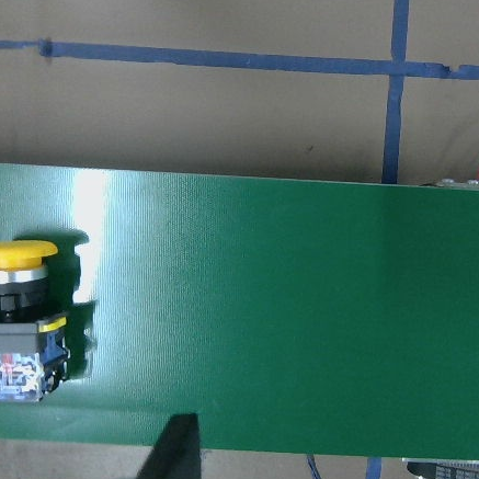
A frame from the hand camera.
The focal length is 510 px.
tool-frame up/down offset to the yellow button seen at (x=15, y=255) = up 4 cm
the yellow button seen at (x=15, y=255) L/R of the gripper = left
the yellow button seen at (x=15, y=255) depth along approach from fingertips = 10 cm
